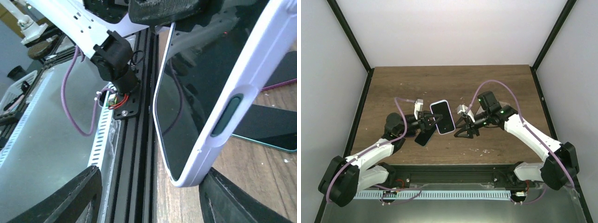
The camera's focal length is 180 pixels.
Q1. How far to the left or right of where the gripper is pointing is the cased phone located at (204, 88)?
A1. Right: 2.3 cm

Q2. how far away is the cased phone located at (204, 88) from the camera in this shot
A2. 7.9 cm

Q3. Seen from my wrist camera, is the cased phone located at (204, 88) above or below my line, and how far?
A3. Up: 4.7 cm

